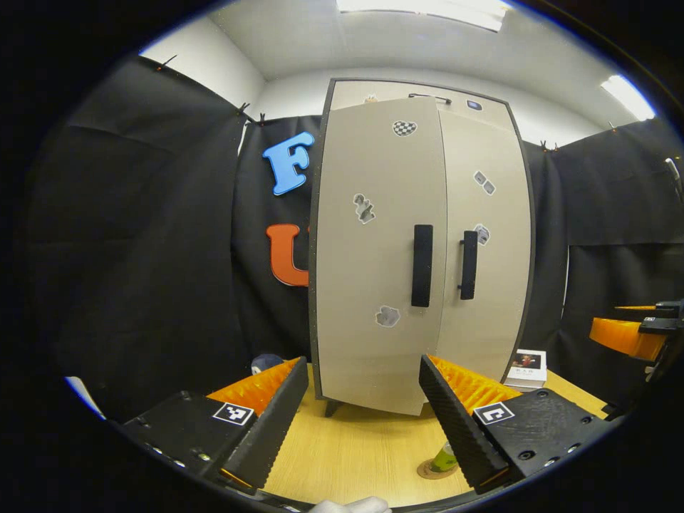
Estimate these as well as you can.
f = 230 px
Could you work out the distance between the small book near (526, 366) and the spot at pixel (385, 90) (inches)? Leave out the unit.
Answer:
42.3
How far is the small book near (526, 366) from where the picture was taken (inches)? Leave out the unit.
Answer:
20.0
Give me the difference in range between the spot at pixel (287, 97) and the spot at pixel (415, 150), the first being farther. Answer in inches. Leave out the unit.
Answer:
31.0
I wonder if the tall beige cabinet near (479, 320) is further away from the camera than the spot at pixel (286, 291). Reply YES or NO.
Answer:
NO
